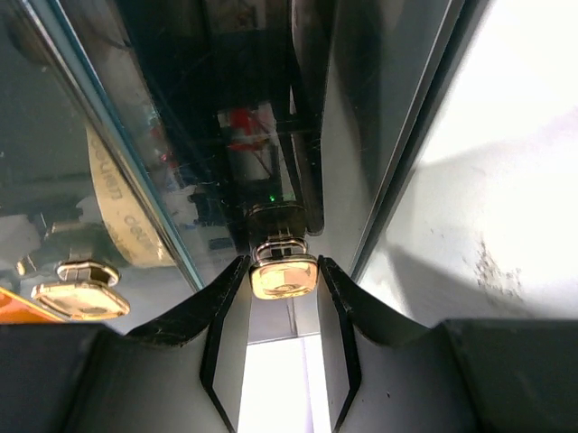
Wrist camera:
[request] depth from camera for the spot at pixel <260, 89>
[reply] 86 mm
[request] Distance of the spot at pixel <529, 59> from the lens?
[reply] 65 mm
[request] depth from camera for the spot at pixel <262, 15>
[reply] 72 mm
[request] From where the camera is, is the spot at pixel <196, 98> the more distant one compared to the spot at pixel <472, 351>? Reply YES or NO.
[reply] YES
